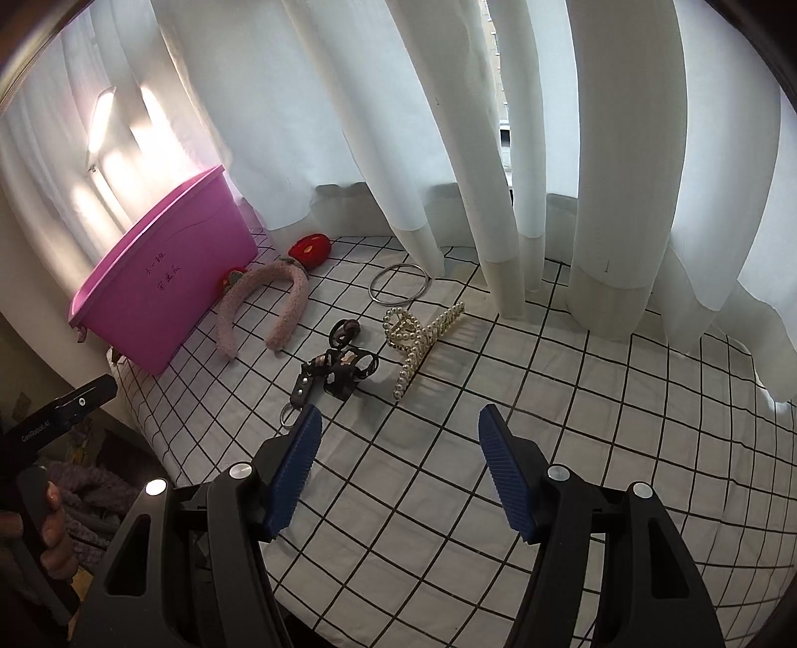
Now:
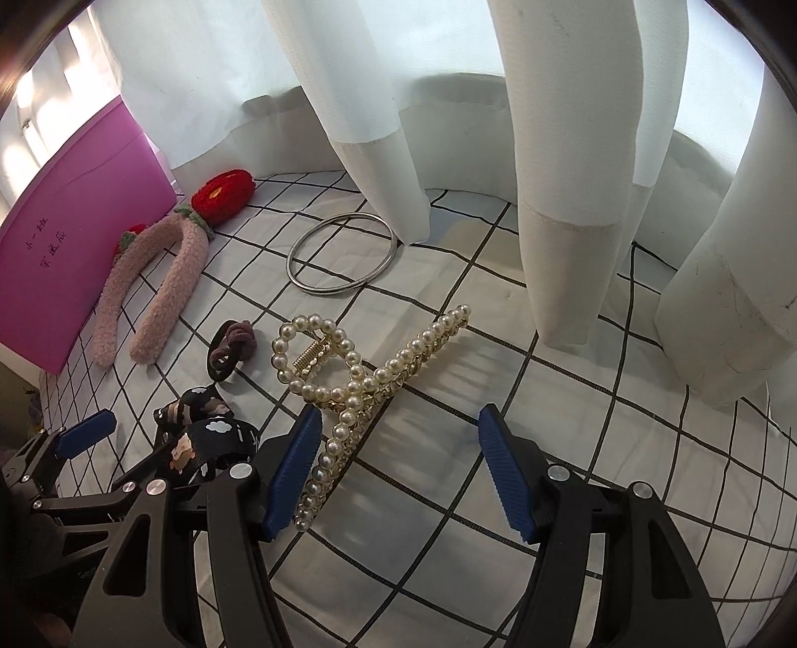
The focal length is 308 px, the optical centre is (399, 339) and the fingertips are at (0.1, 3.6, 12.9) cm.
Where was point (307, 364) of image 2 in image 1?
[396, 329]
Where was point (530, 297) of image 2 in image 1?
[492, 297]
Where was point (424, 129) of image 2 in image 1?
[438, 214]
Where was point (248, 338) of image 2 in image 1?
[357, 326]
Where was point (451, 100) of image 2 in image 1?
[451, 197]
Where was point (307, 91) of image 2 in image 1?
[371, 189]
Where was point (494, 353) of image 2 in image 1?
[478, 323]
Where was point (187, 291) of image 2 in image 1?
[302, 308]
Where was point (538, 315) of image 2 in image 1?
[496, 304]
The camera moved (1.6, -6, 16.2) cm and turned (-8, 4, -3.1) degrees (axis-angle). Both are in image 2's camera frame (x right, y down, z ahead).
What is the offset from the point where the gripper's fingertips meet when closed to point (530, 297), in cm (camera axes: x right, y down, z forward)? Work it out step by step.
Same point in image 1: (492, 297)
Lens distortion: small
Without the rotation = (492, 297) rotated by (8, -4, 3.1) degrees = (475, 258)
Shift in x = 475 - 530 = -55 px
Pixels from centre = 475 - 399 = 76 px
Depth = (focal length * move right - pixels from centre * move ahead) / shift = (308 * 1.6 - 76 * 16.2) / (-55) = (492.8 - 1231.2) / (-55) = -738.4 / (-55) = 13.4 cm
Right of the camera ≈ 6.1 cm
Down from the camera ≈ -2.0 cm
Offset = (right, down, depth) - fingertips = (6.1, -2.0, 13.4) - (0.1, 3.6, 12.9) = (6.0, -5.6, 0.5) cm
Between the fingers? no
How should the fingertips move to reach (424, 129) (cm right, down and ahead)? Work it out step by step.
Same point in image 1: (438, 214)
Lens distortion: too large to triangulate
Depth by eye ≈ 16.8 cm
Right of the camera ≈ 1.6 cm
Down from the camera ≈ -13.9 cm
Offset = (right, down, depth) - fingertips = (1.6, -13.9, 16.8) - (0.1, 3.6, 12.9) = (1.5, -17.5, 3.9) cm
Between the fingers? no
